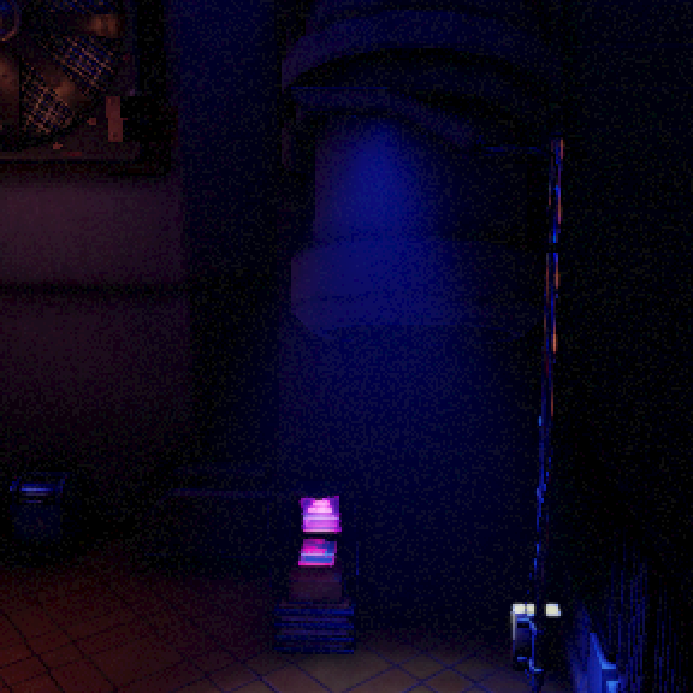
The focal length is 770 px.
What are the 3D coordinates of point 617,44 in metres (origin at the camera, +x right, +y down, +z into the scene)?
(3.34, -3.69, 9.21)

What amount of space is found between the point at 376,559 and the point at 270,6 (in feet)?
30.1

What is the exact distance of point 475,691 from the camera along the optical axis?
8.52 meters

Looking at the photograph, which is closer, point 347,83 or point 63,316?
point 347,83

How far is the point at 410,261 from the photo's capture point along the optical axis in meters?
6.72

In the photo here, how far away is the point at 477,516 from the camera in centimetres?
993

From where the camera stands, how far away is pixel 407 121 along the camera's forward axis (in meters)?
5.36

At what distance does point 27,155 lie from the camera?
11.7m

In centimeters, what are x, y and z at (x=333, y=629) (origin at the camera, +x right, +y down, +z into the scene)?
(-12, 341, 927)

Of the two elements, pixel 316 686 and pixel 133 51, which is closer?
pixel 316 686

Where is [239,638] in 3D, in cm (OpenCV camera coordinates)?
(-131, 371, 985)

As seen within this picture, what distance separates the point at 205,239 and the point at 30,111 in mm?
3117

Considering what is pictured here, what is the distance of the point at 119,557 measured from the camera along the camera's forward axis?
12367 mm

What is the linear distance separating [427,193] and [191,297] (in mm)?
6674

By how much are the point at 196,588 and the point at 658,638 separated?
7257 mm

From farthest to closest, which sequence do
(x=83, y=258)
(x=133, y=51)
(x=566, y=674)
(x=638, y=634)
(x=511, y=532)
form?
(x=83, y=258) → (x=133, y=51) → (x=511, y=532) → (x=566, y=674) → (x=638, y=634)

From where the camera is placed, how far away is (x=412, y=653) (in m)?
9.34

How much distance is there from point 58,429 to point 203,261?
3.77 meters

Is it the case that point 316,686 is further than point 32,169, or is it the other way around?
point 32,169

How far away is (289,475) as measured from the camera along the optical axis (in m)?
10.2

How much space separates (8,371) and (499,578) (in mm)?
8706

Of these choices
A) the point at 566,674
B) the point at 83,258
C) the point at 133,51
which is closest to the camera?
the point at 566,674

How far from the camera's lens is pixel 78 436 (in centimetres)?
1336
